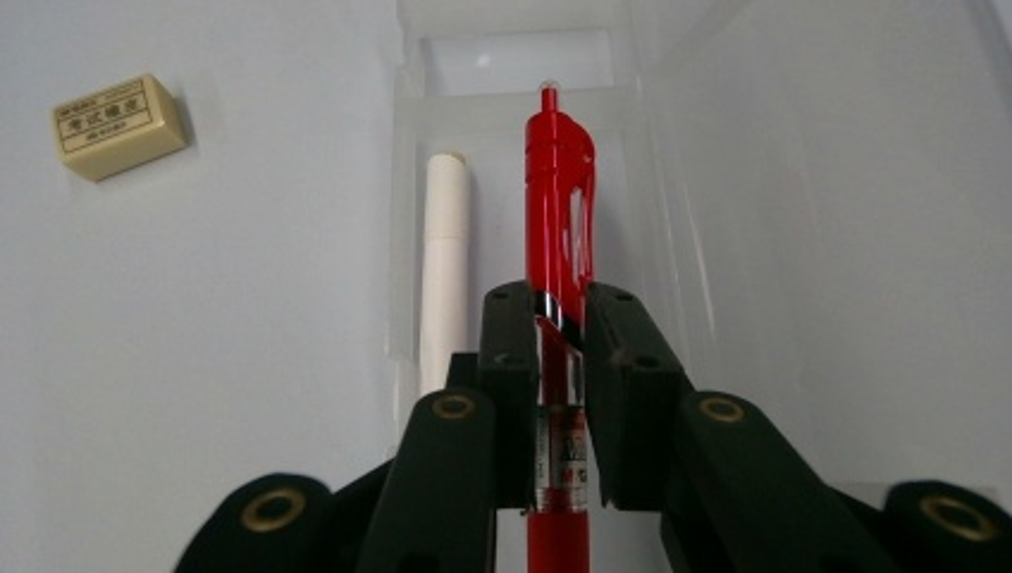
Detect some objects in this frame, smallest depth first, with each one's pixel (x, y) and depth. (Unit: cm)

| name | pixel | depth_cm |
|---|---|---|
| white marker | [447, 204] | 14.4 |
| clear plastic box | [810, 201] | 15.5 |
| beige eraser | [120, 127] | 15.8 |

